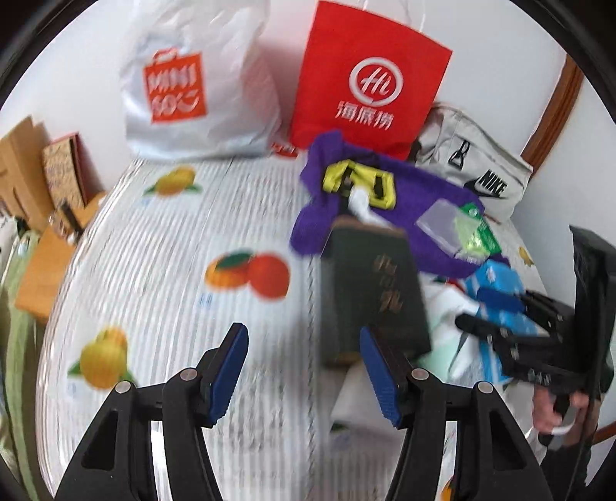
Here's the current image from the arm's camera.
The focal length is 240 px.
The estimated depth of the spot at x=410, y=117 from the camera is 31.7 centimetres.
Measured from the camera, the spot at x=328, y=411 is 17.1 centimetres away.
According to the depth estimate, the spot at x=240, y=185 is 29.6 centimetres from the camera.
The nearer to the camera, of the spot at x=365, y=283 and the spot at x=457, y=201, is the spot at x=365, y=283.
